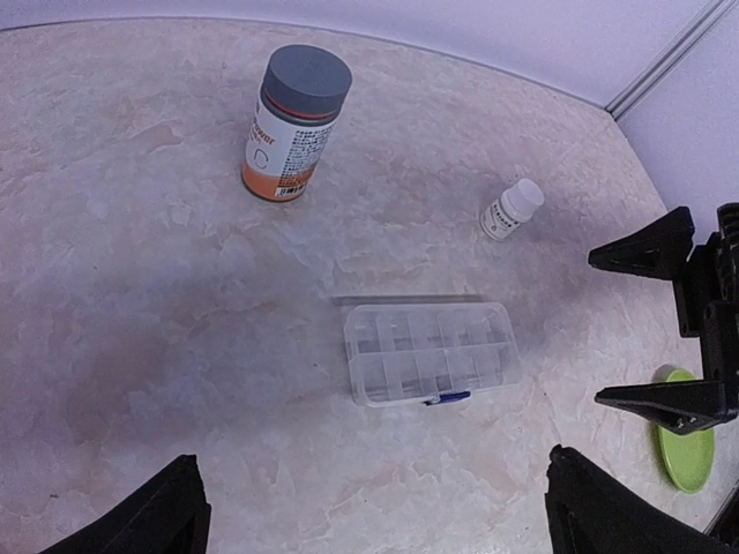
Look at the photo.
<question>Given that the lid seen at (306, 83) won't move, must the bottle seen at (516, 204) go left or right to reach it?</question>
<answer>left</answer>
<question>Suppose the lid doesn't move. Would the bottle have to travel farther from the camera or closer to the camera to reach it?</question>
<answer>closer</answer>
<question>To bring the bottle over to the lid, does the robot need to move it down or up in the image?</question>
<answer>up</answer>
